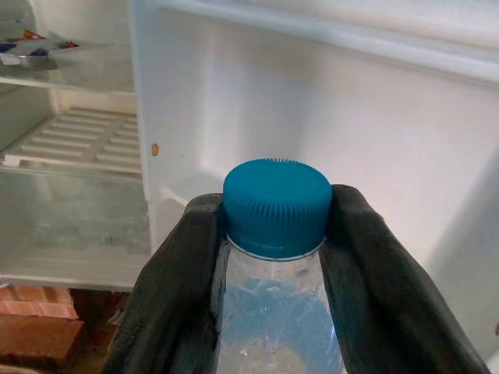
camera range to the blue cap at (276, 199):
8 centimetres.
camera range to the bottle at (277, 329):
10 centimetres.
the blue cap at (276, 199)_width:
3 centimetres.
